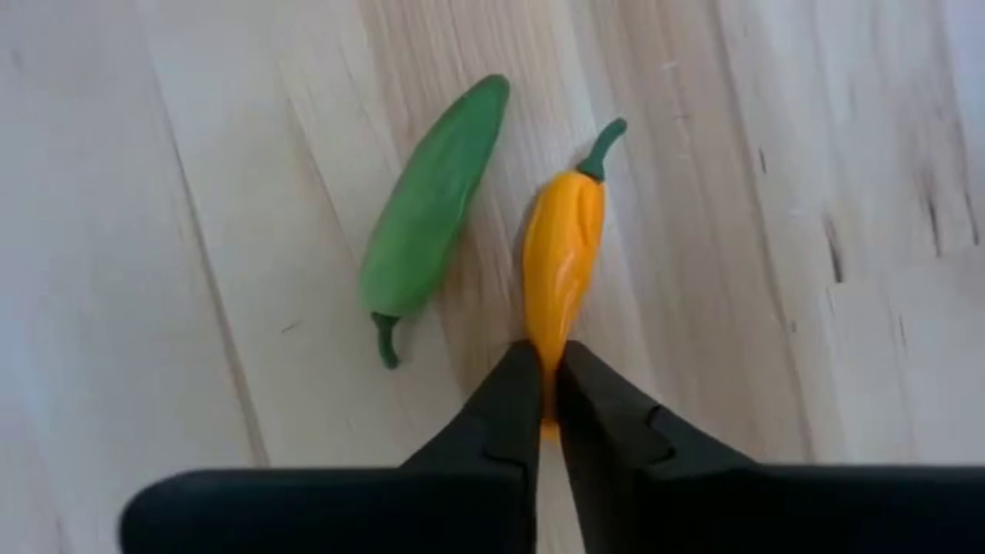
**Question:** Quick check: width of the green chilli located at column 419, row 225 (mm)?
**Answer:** 15 mm

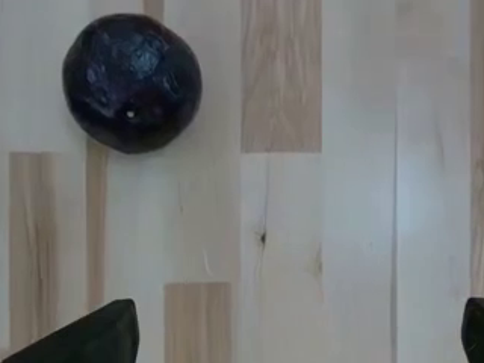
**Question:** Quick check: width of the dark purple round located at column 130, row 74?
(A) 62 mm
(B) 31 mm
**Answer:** A

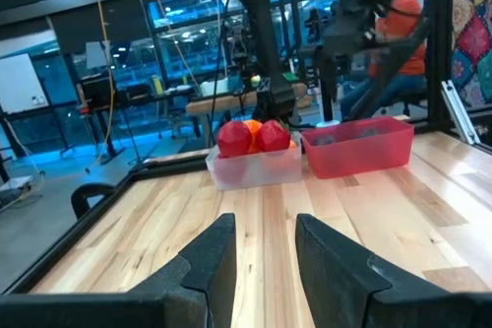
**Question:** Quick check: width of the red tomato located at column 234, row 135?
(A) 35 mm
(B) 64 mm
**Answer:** B

